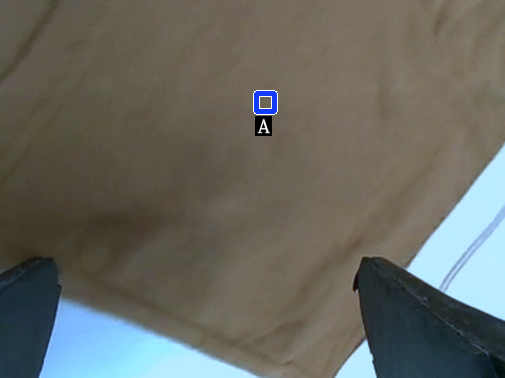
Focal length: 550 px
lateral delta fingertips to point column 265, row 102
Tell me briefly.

Something like 1.7 centimetres right.

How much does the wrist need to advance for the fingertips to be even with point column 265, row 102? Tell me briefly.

Approximately 5.0 centimetres.

